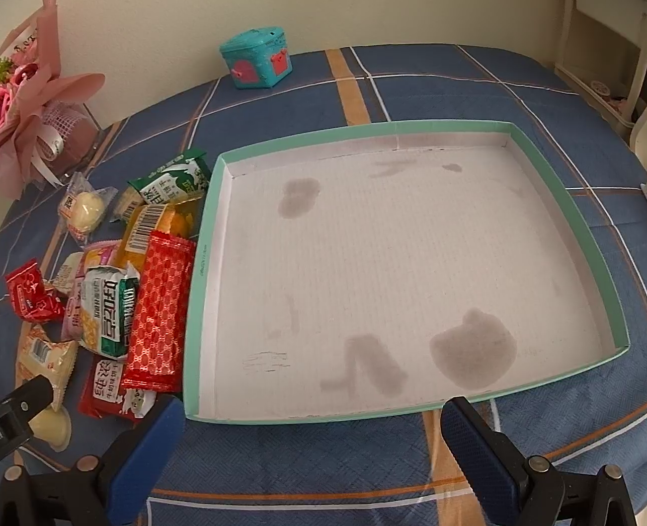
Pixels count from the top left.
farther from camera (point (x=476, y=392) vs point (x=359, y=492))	Point (x=476, y=392).
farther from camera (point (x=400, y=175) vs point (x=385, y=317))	Point (x=400, y=175).
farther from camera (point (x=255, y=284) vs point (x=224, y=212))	Point (x=224, y=212).
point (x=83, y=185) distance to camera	29.9 centimeters.
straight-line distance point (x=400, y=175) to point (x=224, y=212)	15.7 centimeters.
